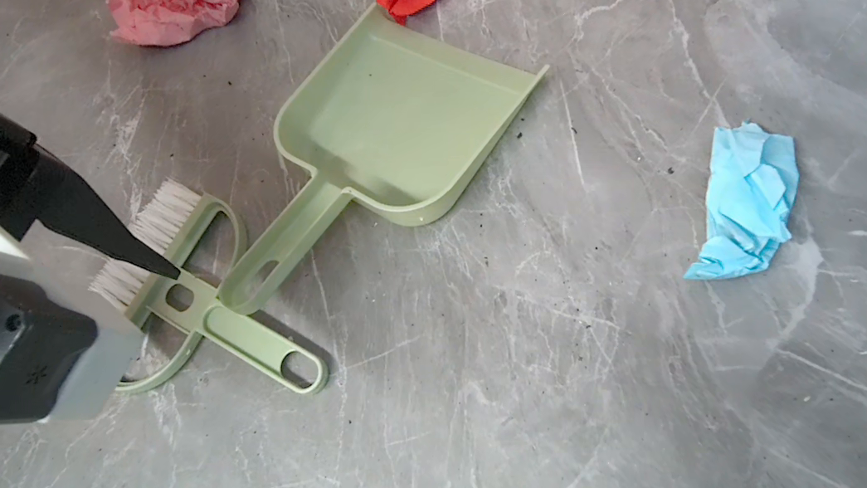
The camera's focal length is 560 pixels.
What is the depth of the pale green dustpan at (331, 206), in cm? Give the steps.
Actual size ≈ 17.6 cm
Edges: (263, 304), (446, 45)
Size in the image = sqrt((446 - 263)^2 + (304 - 45)^2) = 317 px
Distance = focal length * actual size / size in the image = 560 * 17.6 / 317 = 31.1 cm
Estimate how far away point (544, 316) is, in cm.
26.5
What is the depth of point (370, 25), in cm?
35.2
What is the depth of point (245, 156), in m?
0.34
